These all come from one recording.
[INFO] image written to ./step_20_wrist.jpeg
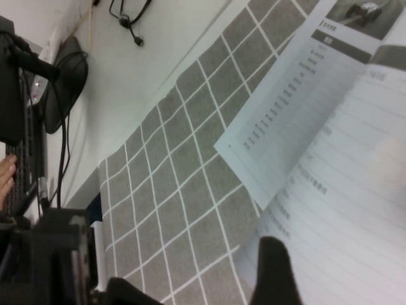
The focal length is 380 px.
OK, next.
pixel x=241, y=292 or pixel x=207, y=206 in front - Pixel x=241, y=292
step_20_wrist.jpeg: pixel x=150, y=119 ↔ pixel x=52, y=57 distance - 42.4 centimeters
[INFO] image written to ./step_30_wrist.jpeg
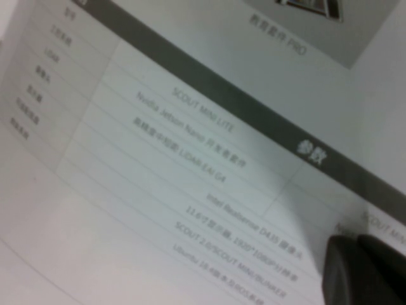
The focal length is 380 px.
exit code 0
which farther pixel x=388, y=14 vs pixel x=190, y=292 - Pixel x=190, y=292
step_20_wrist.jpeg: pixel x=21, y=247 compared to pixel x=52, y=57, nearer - Pixel x=21, y=247
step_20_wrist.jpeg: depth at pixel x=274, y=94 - 33.5 centimeters
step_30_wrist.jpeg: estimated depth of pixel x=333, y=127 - 11.5 centimeters
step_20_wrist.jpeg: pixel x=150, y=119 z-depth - 48.0 centimeters
